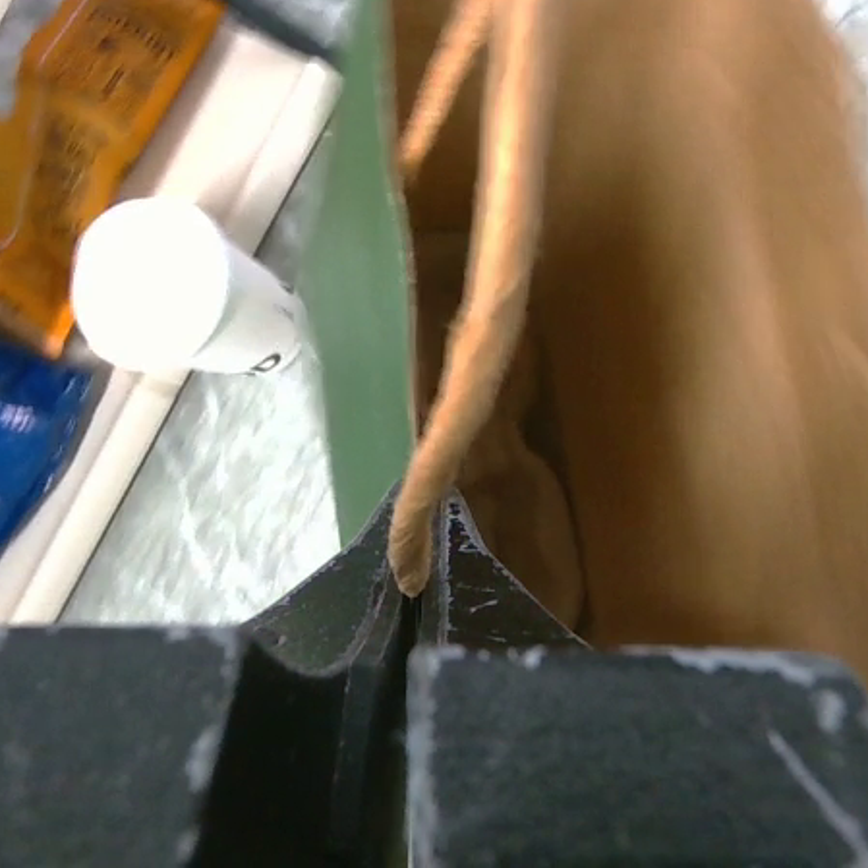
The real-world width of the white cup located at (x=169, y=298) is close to 11 cm.
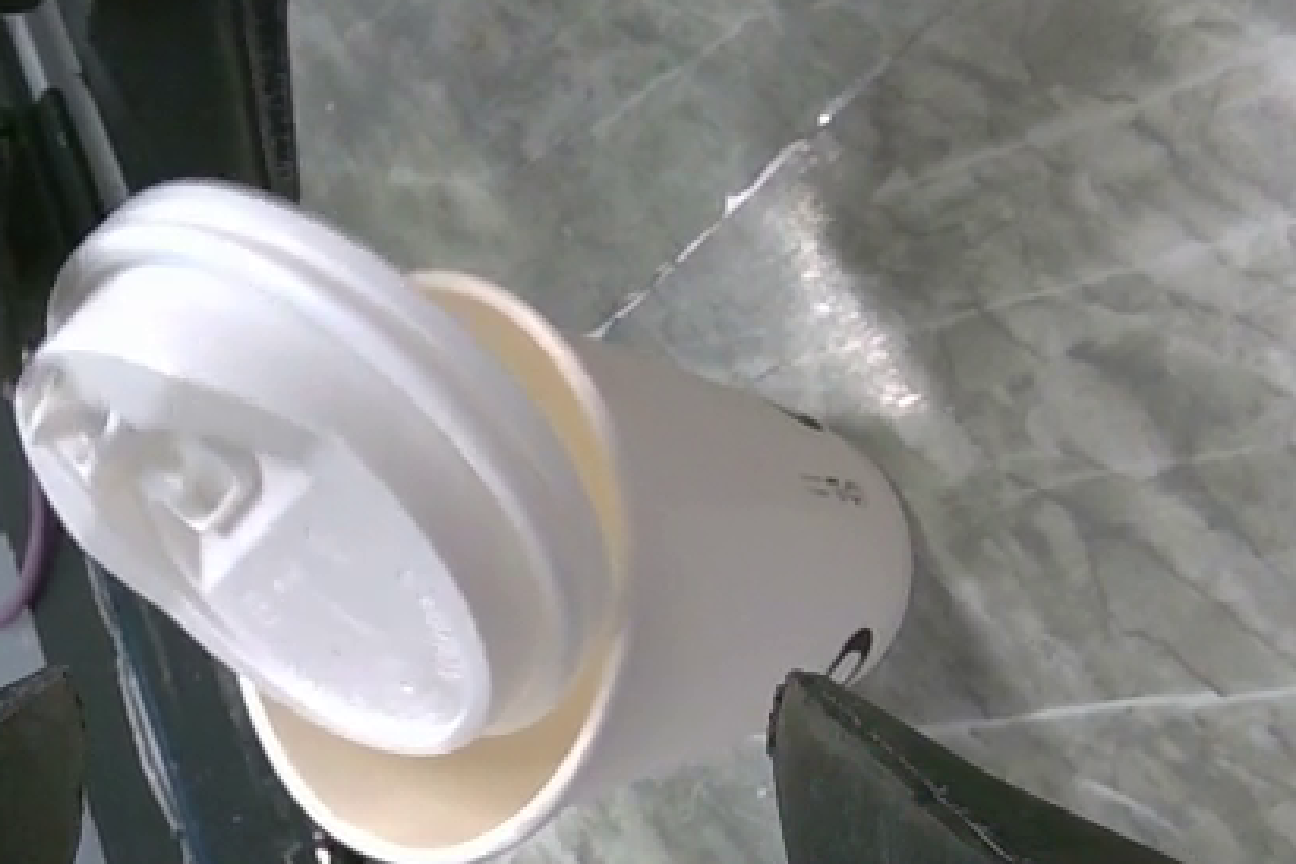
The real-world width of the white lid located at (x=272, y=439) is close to 8 cm.
